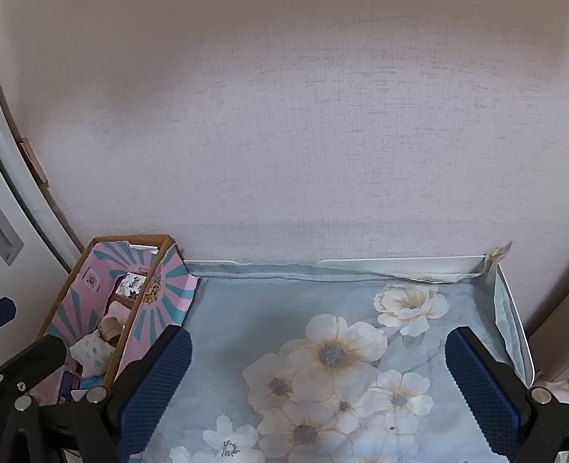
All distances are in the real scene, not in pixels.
A straight line from the point at (436, 262) to the point at (278, 80) would be 32.5 centimetres long.
From the viewpoint of this photo, the point at (468, 256) is 38.2 centimetres away.
Of the point at (64, 313) and the point at (438, 139), the more remote from the camera is the point at (64, 313).
The image puts the point at (436, 262) at a depth of 39.9 centimetres.
Between the point at (278, 80) and the point at (437, 294), the nearer to the camera turns out to be the point at (278, 80).
From where the picture was taken, the point at (442, 399) is about 28.3 centimetres away.
The direct distance between the point at (64, 313) and the point at (437, 294) works out to 54.7 centimetres.
Measured point to point, the point at (442, 399) and the point at (438, 139) are 29.6 centimetres apart.
